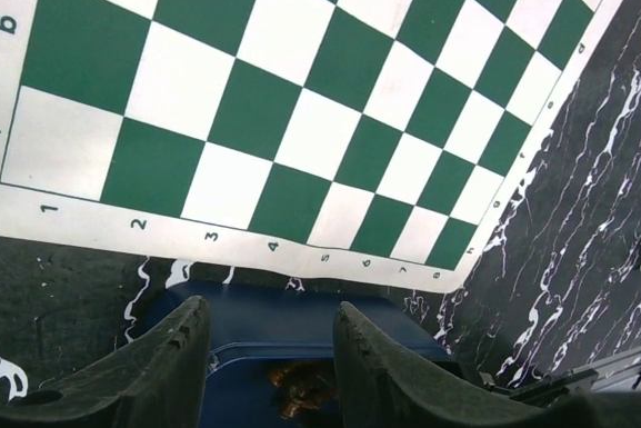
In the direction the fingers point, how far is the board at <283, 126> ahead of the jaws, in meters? 0.106 meters ahead.
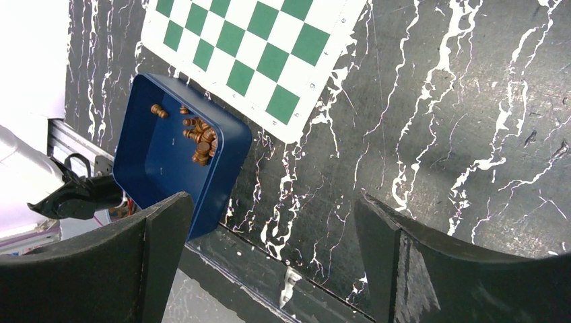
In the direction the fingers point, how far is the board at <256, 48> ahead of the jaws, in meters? 0.260 meters ahead.
